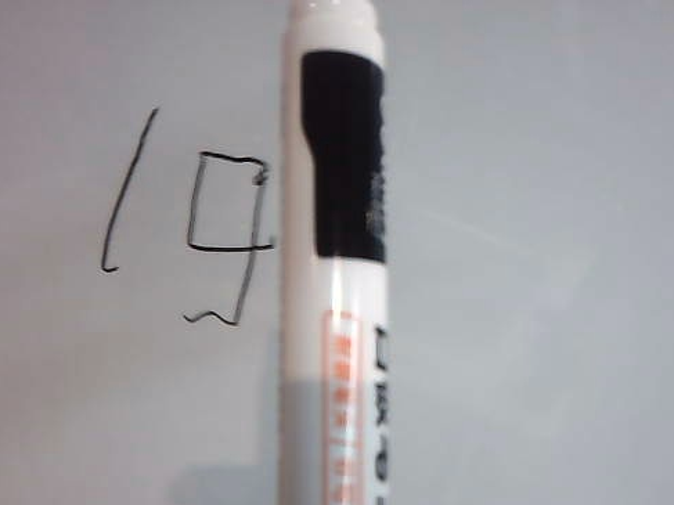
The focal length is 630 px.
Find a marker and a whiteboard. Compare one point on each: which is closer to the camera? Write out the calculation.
Marker: at (334, 360), depth ≈ 8.0 cm
Whiteboard: at (590, 318), depth ≈ 36.2 cm
Comparison: 8.0 < 36.2
Answer: marker
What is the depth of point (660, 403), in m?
0.374
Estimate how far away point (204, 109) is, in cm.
37.4
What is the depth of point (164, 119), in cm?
38.4
